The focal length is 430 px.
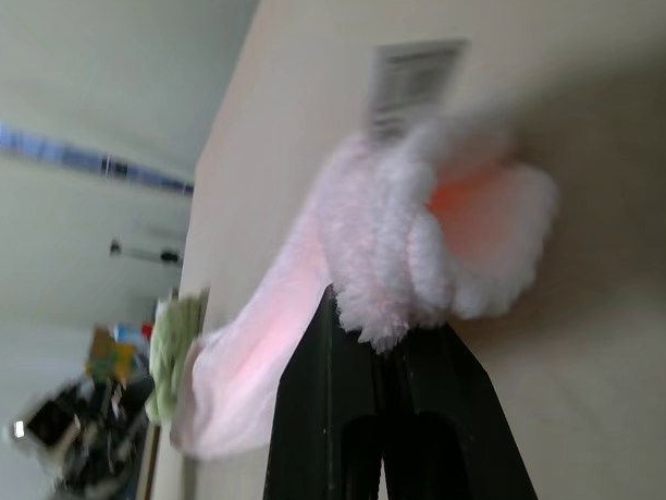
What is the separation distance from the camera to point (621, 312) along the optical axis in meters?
0.098

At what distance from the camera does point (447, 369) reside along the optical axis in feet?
0.205

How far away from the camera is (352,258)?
6.9 cm

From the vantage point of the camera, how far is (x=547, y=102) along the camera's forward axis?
127mm

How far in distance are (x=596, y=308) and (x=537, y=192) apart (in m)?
0.031

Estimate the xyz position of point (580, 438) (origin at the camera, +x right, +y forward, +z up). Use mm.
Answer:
(58, 101, -44)

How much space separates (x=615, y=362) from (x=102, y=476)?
0.476m

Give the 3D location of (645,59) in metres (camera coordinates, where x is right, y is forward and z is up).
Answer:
(0.078, 0.108, 0.048)

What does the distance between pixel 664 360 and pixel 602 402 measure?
0.016 metres

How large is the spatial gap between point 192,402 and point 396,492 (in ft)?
1.303

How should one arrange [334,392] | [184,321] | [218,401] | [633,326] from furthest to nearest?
1. [184,321]
2. [218,401]
3. [633,326]
4. [334,392]

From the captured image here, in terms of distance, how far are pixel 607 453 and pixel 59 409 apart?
487 millimetres

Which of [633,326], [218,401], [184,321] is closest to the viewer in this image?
[633,326]

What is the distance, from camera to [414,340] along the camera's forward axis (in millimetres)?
65

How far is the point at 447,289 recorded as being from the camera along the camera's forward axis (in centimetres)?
6.7

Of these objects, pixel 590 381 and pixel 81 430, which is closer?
pixel 590 381

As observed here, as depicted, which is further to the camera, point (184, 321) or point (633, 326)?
point (184, 321)

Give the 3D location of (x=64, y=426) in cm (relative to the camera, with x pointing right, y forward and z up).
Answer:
(-26.7, 42.3, -17.6)

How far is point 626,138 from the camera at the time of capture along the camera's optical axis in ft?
0.348

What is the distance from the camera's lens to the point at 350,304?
67 millimetres

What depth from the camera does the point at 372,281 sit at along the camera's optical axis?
67 mm

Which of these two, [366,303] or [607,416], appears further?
[607,416]
